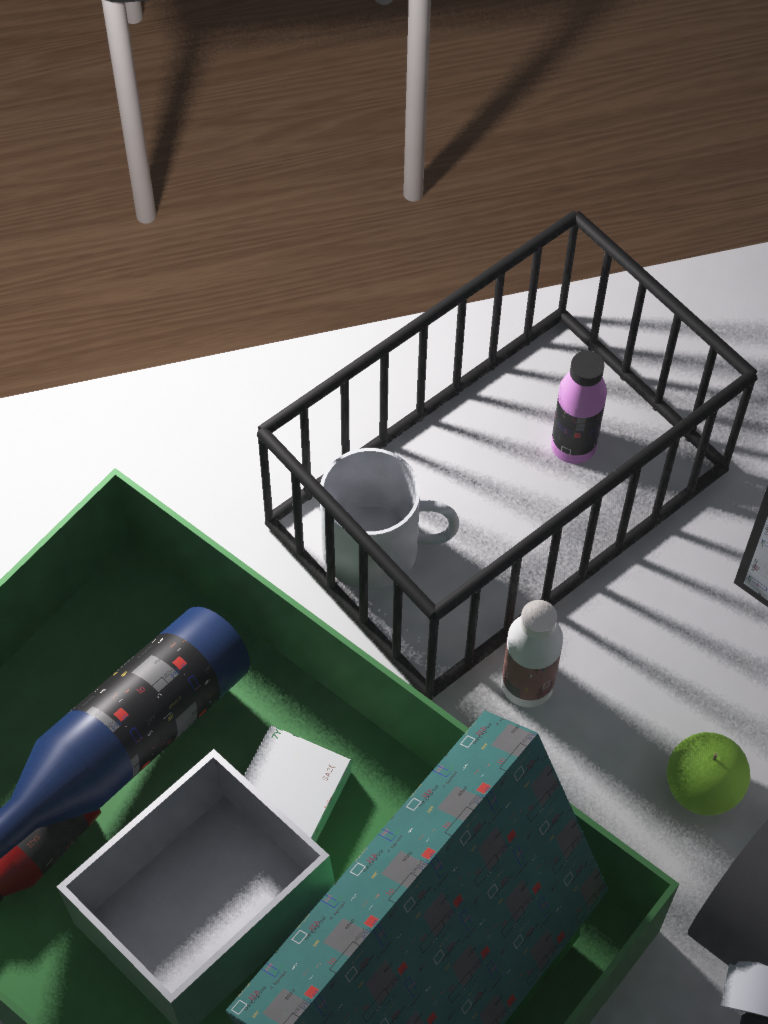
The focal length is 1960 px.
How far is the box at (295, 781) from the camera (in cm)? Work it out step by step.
Real size: about 8.0 cm
Edges: (252, 760), (335, 802)
Apparent size = sqrt((335 - 252)^2 + (802 - 760)^2) = 93 px
Distance from the camera = focal length * real size / apparent size = 1960 * 8.0 / 93 = 168.6 cm
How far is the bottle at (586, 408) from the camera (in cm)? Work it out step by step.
Real size: about 4.2 cm
Edges: (557, 403), (603, 411)
Apparent size = sqrt((603 - 557)^2 + (411 - 403)^2) = 47 px
Distance from the camera = focal length * real size / apparent size = 1960 * 4.2 / 47 = 175.1 cm
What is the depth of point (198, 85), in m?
2.89
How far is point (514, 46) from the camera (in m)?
2.94
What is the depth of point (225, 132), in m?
2.85
